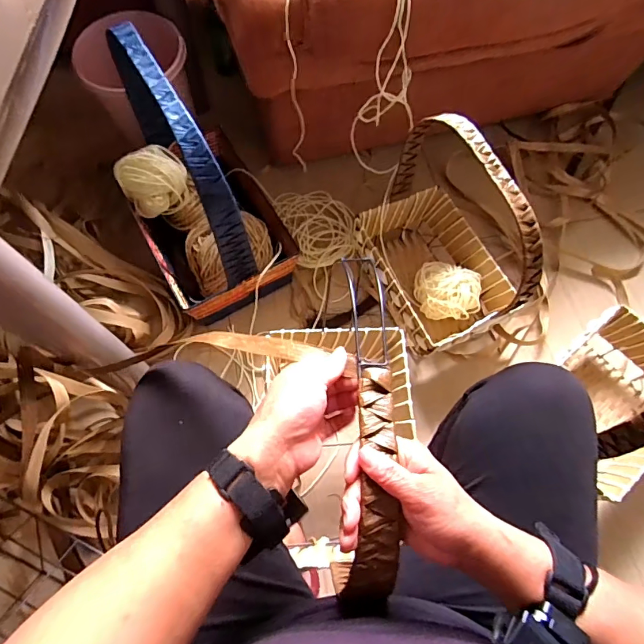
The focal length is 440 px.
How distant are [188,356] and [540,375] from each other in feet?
2.317

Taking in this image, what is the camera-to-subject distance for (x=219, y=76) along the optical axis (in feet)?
4.390

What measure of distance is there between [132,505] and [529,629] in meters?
0.378

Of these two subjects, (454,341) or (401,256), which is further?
(401,256)

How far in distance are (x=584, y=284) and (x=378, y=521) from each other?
1.008 metres

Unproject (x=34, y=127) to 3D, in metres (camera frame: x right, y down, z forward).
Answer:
(-0.719, -0.487, 1.092)

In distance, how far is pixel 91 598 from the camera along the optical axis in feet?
0.885

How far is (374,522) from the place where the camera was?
35.8 cm

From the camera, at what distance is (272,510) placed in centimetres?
32.1

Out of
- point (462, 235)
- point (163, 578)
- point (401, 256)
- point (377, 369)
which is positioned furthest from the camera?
point (401, 256)

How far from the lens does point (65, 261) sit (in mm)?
1052

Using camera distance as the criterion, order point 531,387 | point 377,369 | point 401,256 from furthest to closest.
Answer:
point 401,256, point 531,387, point 377,369

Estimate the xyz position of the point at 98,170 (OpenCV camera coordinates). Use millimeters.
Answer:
(-594, -402, 1158)

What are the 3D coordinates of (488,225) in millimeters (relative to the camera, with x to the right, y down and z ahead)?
(450, -261, 1180)

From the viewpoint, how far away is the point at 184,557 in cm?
29.0

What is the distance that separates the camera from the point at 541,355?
3.392ft

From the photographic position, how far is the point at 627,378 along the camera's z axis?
3.405 feet

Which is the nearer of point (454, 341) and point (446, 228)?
point (454, 341)

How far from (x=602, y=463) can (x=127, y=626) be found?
0.953 m

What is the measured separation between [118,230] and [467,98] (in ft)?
3.172

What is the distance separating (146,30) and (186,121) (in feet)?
1.544

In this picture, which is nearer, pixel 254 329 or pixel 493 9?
pixel 493 9

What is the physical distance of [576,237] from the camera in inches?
48.37
